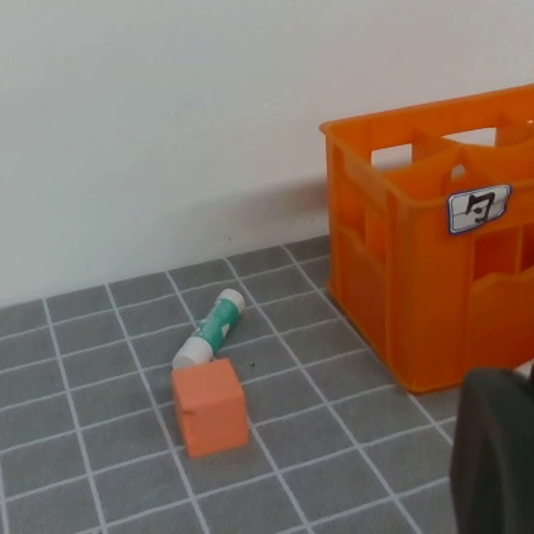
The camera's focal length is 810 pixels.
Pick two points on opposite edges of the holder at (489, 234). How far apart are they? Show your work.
Actual size ≈ 19.1 cm
Opposite edges: (465, 99), (516, 364)
Apparent size = √((516 - 465)² + (364 - 99)²) = 270 px
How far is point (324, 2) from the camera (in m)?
0.620
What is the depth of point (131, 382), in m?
0.550
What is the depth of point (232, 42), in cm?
61.5
